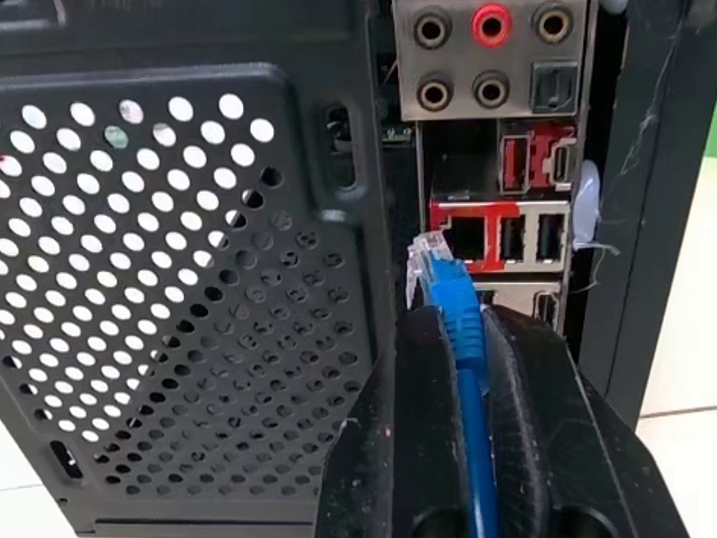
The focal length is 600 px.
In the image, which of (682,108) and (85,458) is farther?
(85,458)

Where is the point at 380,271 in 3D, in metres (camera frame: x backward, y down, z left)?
(-0.149, 0.001, -0.006)

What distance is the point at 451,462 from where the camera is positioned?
0.060m

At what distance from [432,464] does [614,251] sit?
3.94 inches

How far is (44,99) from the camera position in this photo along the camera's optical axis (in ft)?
0.415

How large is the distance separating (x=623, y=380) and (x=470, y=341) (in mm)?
96

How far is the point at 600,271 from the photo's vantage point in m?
0.145

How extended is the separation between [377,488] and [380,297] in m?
0.094

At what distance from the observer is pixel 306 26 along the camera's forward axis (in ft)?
0.373

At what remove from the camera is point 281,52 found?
4.63 inches

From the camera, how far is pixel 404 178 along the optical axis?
0.452 feet

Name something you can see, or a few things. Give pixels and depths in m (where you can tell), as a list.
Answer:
- blue ethernet cable (471,439)
- port (462,231): 0.146 m

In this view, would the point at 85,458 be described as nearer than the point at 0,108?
No

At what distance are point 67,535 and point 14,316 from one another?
0.106 metres

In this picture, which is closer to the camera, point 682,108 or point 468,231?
point 682,108

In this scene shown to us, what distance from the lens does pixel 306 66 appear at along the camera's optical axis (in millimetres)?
119

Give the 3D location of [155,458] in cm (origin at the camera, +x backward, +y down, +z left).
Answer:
(-19.5, 6.1, 6.5)

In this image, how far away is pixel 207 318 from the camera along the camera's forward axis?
0.161m
